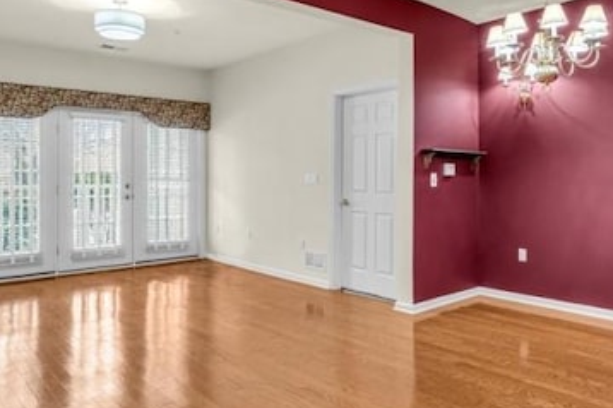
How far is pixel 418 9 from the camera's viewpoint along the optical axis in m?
4.70

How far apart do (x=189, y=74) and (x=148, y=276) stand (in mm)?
2944

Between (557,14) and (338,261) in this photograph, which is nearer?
(557,14)

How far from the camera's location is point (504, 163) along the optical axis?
5212mm

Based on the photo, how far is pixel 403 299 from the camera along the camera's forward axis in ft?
16.0

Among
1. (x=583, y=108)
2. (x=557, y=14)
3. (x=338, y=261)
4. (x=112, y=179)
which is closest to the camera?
(x=557, y=14)

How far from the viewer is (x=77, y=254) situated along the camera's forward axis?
264 inches

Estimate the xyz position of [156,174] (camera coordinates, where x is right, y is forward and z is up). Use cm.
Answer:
(-209, 730, 44)

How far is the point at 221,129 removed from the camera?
7.43m

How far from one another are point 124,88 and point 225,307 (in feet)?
11.6

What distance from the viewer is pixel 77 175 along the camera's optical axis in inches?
262

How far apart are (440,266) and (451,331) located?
95 centimetres

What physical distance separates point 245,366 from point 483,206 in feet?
10.3

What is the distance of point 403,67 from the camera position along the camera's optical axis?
479 cm

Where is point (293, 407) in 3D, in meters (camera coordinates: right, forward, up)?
(-0.07, 2.94, -1.11)

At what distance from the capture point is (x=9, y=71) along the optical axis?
6.09 m

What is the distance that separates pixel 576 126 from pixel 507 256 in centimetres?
145

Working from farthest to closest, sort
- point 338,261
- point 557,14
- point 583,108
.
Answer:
1. point 338,261
2. point 583,108
3. point 557,14

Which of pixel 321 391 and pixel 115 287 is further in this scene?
pixel 115 287

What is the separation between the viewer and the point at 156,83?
7.15 metres

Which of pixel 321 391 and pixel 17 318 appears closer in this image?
pixel 321 391

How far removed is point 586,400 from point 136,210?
18.9 feet

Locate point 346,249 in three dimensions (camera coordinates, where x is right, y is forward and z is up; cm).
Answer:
(45, 577, -49)
